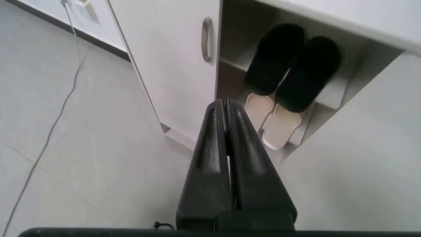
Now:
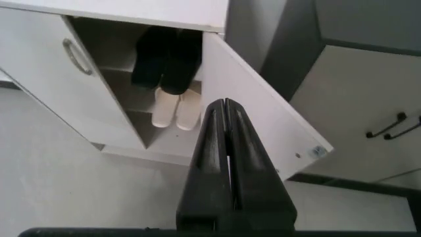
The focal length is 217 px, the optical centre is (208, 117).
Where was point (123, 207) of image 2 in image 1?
[171, 197]
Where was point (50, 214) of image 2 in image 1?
[105, 176]
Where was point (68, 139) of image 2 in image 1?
[139, 112]
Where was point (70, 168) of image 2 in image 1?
[133, 140]
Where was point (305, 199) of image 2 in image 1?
out of view
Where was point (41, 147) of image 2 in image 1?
[115, 112]
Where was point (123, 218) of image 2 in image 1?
[168, 208]
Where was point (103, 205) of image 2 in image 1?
[153, 187]
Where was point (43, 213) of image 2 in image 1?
[100, 173]
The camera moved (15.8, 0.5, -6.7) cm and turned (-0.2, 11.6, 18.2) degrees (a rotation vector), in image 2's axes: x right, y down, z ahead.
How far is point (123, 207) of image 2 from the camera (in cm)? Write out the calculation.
Match in image 1: (171, 197)
Lens distortion: small
Corrected for the turn = (171, 197) rotated by (0.2, -11.6, -18.2) degrees = (153, 215)
Shift in x = 153 − 123 = 30 px
Pixels from centre = 153 − 208 = -55 px
Depth = (focal length × move right − pixels from centre × move ahead) / shift = (217 × 15.8 − (-55) × (-6.7)) / 30 = (3428.6 − 368.5) / 30 = 3060.1 / 30 = 102.0 cm
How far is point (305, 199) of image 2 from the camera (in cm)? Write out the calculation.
Match in image 1: out of view, so can't triangulate
Depth by eye ≈ 103.1 cm
